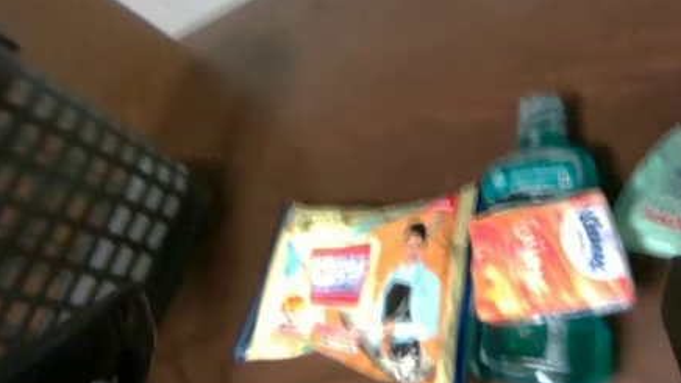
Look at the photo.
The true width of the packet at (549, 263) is 0.073 m.
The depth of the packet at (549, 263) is 0.243 m.
